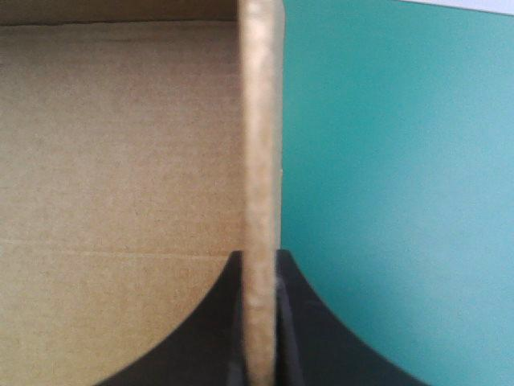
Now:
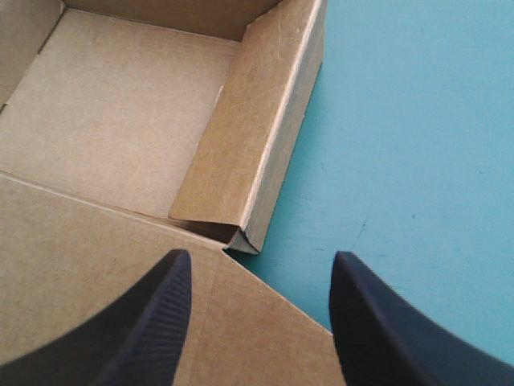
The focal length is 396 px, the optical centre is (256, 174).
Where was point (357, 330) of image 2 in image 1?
on the gripper
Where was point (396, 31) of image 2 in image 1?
[496, 217]
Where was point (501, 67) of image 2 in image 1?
out of view
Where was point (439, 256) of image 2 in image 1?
out of view
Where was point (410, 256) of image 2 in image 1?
out of view
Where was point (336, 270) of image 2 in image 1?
on the gripper
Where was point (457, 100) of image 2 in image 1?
out of view
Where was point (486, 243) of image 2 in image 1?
out of view
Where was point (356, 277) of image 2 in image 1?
on the gripper
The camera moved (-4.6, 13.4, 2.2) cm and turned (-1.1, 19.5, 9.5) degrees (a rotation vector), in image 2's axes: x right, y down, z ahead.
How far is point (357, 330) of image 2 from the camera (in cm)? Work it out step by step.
In image 1: it moves with the camera, so can't triangulate
Estimated depth: about 9.5 cm
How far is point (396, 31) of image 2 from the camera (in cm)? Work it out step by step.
In image 1: (496, 217)
Lens distortion: small
With the camera's turn undone = (496, 217) rotated by (1.1, -19.5, -9.5) degrees = (341, 180)
Shift in y = 180 - 31 = 149 px
Pixels from centre = 180 - 174 = 6 px
Depth = (focal length * move down - pixels from centre * move ahead) / shift = (396 * 13.4 - 6 * 2.2) / 149 = (5306.4 - 13.2) / 149 = 5293.2 / 149 = 35.5 cm
